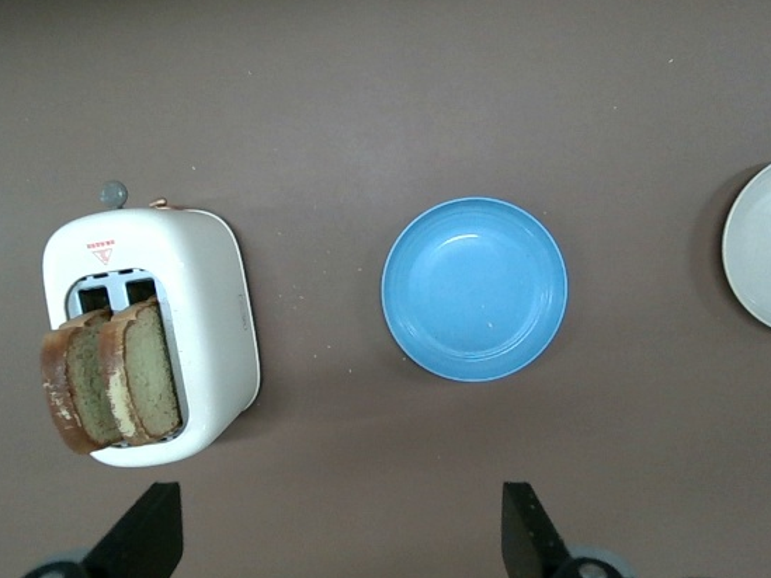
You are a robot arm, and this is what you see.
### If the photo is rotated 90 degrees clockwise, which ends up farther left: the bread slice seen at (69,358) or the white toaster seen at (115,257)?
the bread slice

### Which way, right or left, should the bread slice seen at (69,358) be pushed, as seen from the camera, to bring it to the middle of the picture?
right

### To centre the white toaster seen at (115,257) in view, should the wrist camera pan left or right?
left

